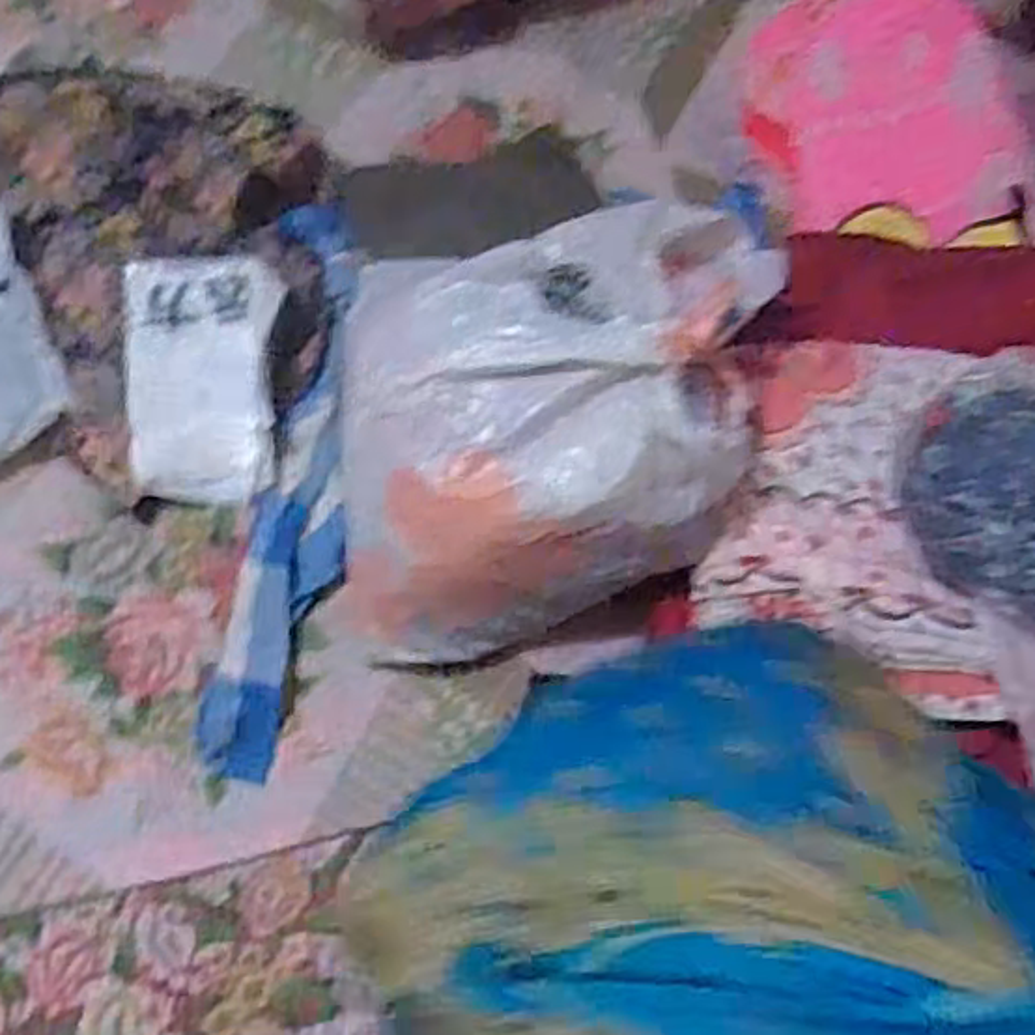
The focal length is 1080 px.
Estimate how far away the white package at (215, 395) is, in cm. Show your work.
Edges: (204, 257), (209, 505)
True span ≈ 22.1 cm
Apparent span = √((209 - 204)² + (505 - 257)²) = 248 px
Distance from the camera = focal length · true span / apparent span = 1080 · 22.1 / 248 = 96.2 cm
